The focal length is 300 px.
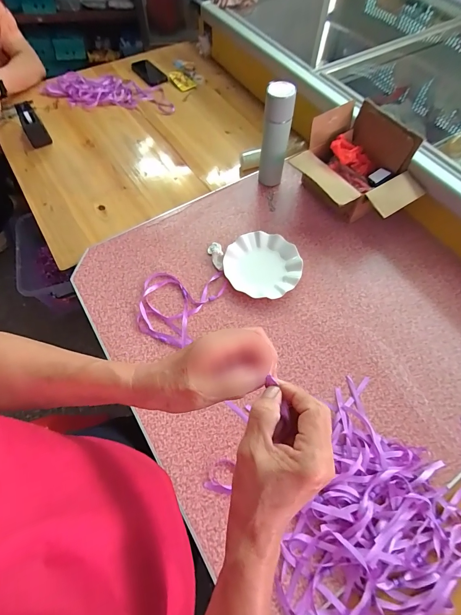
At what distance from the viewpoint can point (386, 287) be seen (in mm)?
722

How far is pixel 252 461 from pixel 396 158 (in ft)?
2.58

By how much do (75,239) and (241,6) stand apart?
1037 millimetres

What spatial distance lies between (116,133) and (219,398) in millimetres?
1097

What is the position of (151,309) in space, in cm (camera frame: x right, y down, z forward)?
(-17.9, 0.6, 69.4)

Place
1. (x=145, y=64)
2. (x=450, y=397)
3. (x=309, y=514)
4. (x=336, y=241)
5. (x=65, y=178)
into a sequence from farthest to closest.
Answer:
1. (x=145, y=64)
2. (x=65, y=178)
3. (x=336, y=241)
4. (x=450, y=397)
5. (x=309, y=514)

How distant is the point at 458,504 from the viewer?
529 mm

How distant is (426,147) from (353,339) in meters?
0.48

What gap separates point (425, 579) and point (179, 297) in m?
0.66

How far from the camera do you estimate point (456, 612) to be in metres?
0.47

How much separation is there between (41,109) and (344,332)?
1251 mm

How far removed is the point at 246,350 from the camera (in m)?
0.28

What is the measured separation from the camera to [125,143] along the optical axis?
1.00m

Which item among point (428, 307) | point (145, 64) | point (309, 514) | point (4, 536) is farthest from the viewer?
point (145, 64)

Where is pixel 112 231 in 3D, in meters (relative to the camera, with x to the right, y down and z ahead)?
(-0.325, -0.208, 0.838)

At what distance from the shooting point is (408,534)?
19.61 inches

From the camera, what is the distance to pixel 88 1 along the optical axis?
6.119 feet

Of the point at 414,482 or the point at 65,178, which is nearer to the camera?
the point at 414,482

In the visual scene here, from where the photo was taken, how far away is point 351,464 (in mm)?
528

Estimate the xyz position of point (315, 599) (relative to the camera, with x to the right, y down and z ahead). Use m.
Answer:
(0.134, 0.459, 0.478)

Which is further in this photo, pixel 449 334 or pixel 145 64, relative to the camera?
pixel 145 64

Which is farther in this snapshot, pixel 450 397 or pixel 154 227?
pixel 154 227

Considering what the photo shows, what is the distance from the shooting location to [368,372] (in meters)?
0.63
